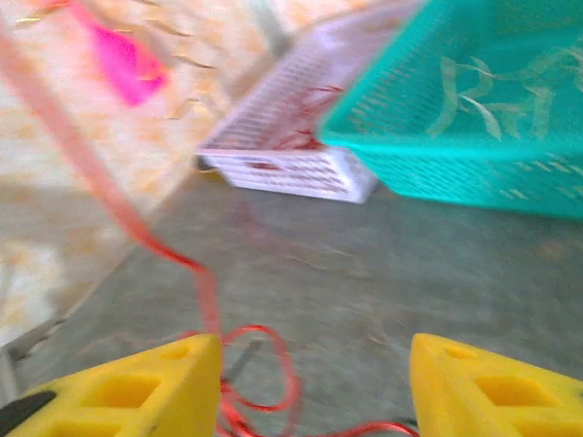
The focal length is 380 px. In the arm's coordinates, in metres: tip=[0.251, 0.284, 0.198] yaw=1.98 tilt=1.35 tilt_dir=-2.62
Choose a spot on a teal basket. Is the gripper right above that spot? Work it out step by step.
Teal basket: pixel (545, 173)
Where the gripper would land: below the picture
Offset right in the picture ≈ 0.109 m
Offset up in the picture ≈ 0.152 m
Picture right, in the arm's axes = (cos(yaw), sin(yaw)) = (cos(1.98), sin(1.98)) = (-0.398, 0.917)
Picture up, in the arm's axes = (-sin(yaw), cos(yaw)) = (-0.917, -0.398)
Move = offset right * picture right + offset up * picture up = 0.109 * (-0.398, 0.917) + 0.152 * (-0.917, -0.398) = (-0.183, 0.039) m
New position = tip + move = (0.251, 0.284) + (-0.183, 0.039) = (0.068, 0.323) m
Length of the move = sqrt((-0.183)^2 + 0.039^2) = 0.187 m
Lined up (within 0.02 m)? 0.187 >= 0.02, so no
